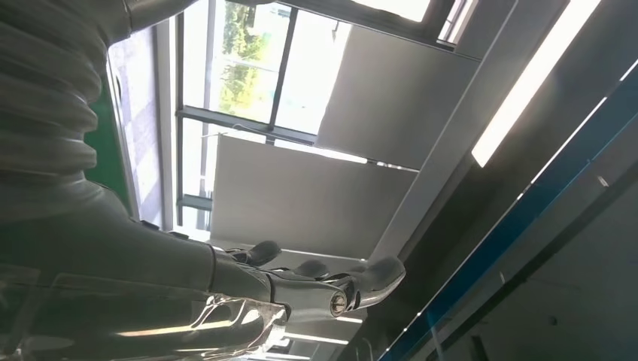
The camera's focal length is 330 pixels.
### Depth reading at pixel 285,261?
15.0ft

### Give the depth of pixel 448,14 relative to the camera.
9.5ft

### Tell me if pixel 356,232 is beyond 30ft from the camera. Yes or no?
No

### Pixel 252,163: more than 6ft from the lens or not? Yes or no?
Yes

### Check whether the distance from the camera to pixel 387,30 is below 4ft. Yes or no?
No

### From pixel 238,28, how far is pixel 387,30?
4.7ft

